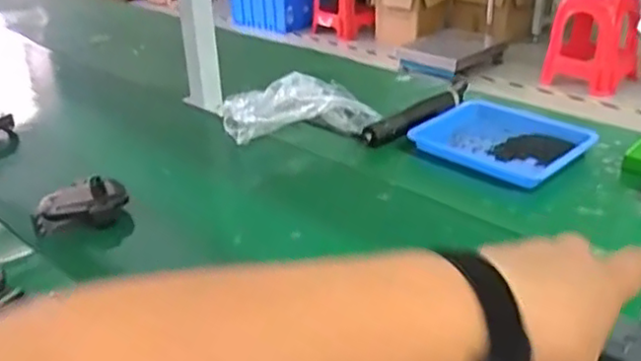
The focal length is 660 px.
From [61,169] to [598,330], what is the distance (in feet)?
3.530

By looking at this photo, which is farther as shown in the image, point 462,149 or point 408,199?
point 462,149

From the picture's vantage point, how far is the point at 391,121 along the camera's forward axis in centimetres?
100.4

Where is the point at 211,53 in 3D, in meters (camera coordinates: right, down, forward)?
(-0.192, -0.223, 1.157)

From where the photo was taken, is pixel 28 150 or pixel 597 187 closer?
pixel 597 187

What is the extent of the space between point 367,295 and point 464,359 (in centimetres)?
5.3

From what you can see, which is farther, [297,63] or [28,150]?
[297,63]

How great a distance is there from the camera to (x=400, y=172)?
0.941 metres

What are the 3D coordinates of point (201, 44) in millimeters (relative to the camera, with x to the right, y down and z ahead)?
(-205, -234, 1136)

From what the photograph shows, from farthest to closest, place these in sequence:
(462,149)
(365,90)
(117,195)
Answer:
(365,90), (462,149), (117,195)

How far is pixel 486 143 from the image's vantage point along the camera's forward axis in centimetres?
98.1

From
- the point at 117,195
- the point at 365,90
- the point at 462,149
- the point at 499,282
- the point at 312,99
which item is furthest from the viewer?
the point at 365,90

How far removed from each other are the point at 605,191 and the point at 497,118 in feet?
0.794

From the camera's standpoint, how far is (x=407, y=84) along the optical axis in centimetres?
132.2

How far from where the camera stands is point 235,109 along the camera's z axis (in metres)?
1.031

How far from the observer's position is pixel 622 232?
0.750 m

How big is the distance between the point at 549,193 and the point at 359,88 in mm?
570

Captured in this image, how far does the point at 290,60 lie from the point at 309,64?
0.039 meters

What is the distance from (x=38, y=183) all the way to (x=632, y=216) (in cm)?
95.4

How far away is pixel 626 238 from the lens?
0.741 metres

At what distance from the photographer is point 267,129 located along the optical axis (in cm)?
105.9

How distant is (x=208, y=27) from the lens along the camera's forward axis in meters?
1.115

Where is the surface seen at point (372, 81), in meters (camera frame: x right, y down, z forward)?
(0.104, -0.199, 1.322)
